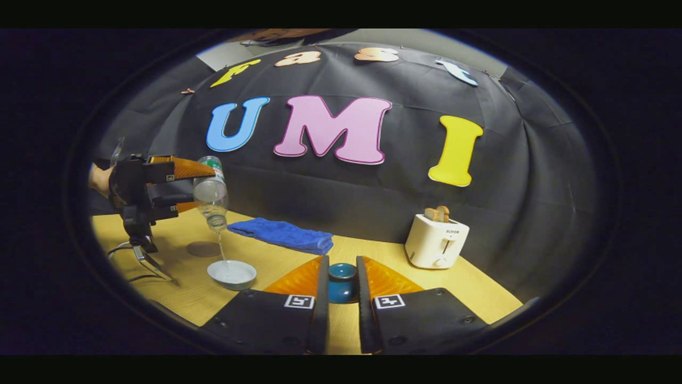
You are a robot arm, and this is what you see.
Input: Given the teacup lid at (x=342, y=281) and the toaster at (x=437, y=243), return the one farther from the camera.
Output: the toaster
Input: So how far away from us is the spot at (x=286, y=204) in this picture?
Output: 57 centimetres
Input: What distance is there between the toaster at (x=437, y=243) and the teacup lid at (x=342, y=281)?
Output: 34 centimetres
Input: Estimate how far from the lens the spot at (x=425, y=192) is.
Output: 49 centimetres
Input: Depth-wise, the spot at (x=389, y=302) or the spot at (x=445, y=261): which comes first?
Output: the spot at (x=389, y=302)
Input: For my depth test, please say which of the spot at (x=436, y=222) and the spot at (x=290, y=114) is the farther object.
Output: the spot at (x=290, y=114)
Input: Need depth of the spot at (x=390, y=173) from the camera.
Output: 49 centimetres
